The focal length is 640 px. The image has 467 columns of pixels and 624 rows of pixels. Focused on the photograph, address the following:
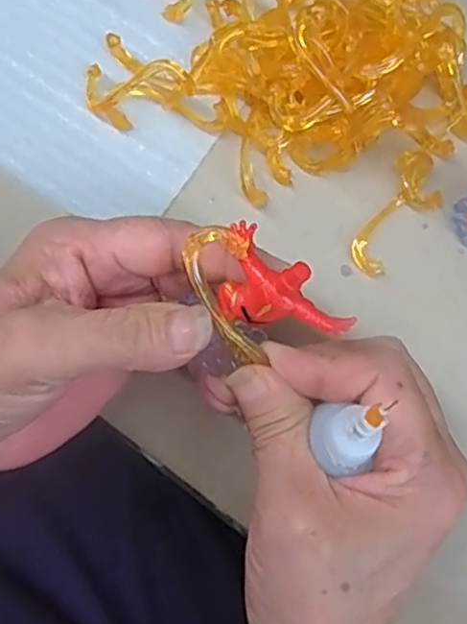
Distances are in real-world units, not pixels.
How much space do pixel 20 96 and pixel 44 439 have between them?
0.516ft

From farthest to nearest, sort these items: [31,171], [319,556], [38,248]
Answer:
[31,171], [38,248], [319,556]

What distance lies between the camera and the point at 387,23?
26.1cm

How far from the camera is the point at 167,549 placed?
33.9 centimetres

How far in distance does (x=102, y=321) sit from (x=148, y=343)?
1.6 cm

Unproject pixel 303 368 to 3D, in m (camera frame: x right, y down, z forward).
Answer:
(0.024, 0.018, 0.218)

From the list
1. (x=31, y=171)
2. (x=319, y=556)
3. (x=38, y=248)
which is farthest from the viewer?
(x=31, y=171)

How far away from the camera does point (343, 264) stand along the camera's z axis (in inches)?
11.27

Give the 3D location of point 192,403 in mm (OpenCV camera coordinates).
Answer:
(-17, 40, 300)

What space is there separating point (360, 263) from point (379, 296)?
1.7 cm

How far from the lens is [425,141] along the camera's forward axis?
280 mm

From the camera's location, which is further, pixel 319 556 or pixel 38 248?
pixel 38 248

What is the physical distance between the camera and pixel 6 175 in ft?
1.008

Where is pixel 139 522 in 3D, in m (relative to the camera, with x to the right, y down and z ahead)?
(-0.044, 0.103, 0.340)

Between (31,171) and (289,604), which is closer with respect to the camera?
(289,604)

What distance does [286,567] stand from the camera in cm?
20.2

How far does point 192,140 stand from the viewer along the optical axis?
299 millimetres

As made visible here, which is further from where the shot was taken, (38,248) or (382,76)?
(382,76)

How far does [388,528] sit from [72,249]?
0.137 metres

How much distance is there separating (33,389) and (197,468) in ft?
0.342

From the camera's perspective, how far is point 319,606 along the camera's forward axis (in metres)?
0.201

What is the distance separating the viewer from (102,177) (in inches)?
11.93

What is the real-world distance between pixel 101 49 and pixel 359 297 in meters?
0.168
